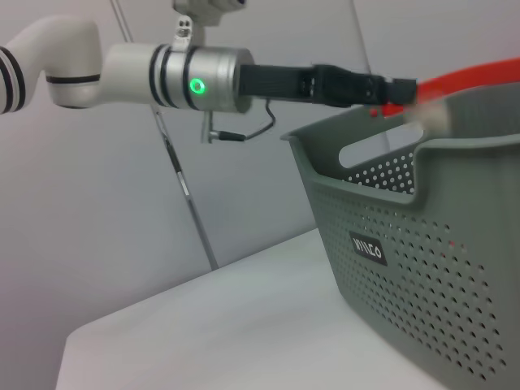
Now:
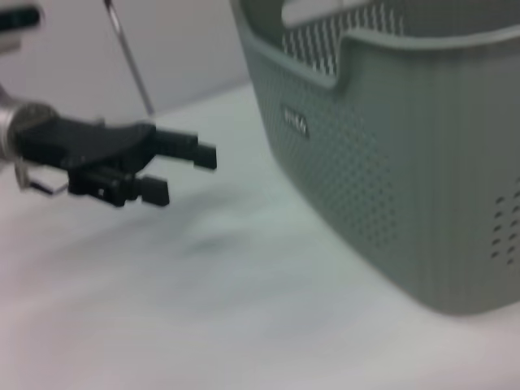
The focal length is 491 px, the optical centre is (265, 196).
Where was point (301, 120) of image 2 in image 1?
[375, 246]
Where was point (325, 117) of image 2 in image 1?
[403, 237]
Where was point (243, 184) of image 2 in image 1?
[313, 326]
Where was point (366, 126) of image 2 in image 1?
[453, 237]
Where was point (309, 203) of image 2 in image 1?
[389, 341]
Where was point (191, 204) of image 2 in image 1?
[259, 350]
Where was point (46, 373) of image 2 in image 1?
out of view
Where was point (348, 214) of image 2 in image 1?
[440, 344]
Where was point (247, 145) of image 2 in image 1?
[313, 288]
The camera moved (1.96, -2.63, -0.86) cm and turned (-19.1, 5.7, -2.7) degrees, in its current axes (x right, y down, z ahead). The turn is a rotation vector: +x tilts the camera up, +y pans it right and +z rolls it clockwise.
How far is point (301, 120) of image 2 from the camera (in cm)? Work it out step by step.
Same point in image 1: (375, 246)
Lens distortion: small
Without the rotation = (375, 246) rotated by (19.1, -5.7, 2.7) degrees = (327, 85)
Shift in y = 85 − 120 = -35 px
Pixels from centre = 85 − 196 = -111 px
Depth = (focal length × move down − pixels from centre × move ahead) / shift = (491 × (-2.63) − (-111) × (-0.86)) / (-35) = (-1291.33 − 95.46) / (-35) = -1386.79 / (-35) = 39.6 cm
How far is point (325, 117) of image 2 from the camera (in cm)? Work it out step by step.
Same point in image 1: (403, 237)
Lens distortion: small
Without the rotation = (403, 237) rotated by (19.1, -5.7, 2.7) degrees = (356, 77)
Shift in y = 77 − 117 = -40 px
Pixels from centre = 77 − 196 = -119 px
Depth = (focal length × move down − pixels from centre × move ahead) / shift = (491 × (-2.63) − (-119) × (-0.86)) / (-40) = (-1291.33 − 102.34) / (-40) = -1393.67 / (-40) = 34.8 cm
